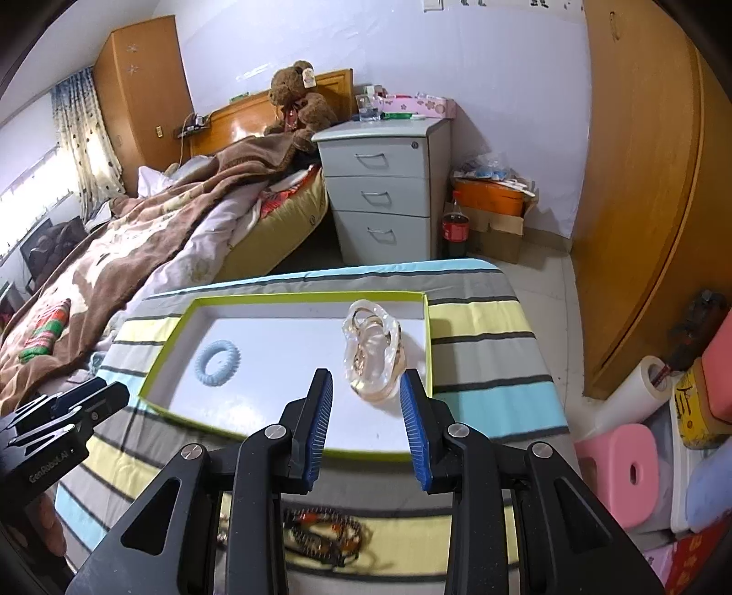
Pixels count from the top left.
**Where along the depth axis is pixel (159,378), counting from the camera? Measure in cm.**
24 cm

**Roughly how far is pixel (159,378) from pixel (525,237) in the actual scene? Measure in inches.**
57 in

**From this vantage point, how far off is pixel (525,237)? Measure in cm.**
118 cm

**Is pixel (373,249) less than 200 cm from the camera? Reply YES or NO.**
YES

